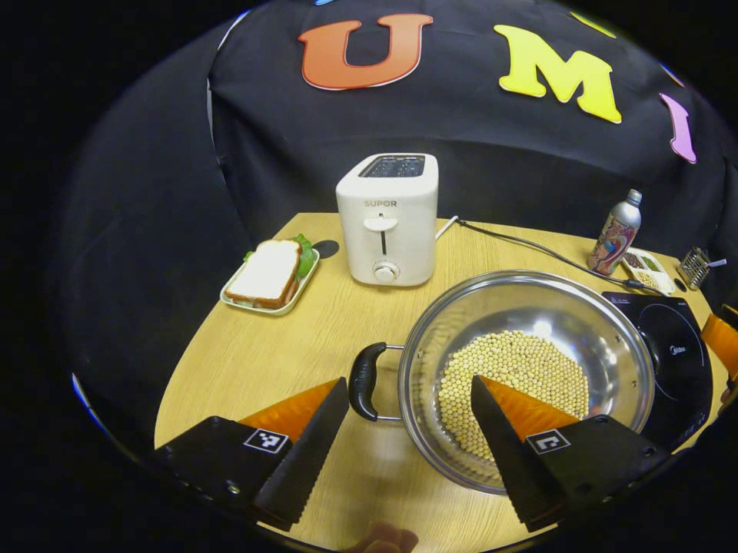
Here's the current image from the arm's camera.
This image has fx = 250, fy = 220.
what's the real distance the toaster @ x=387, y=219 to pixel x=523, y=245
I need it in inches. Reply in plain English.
It's about 11.5 in.
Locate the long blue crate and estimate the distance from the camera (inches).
I can't spot any long blue crate.
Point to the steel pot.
x=526, y=376
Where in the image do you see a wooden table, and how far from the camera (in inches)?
x=287, y=338, 11.2 in
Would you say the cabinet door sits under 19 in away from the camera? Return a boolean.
I don't see any cabinet door in this image.
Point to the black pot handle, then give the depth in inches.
x=361, y=381, 6.6 in
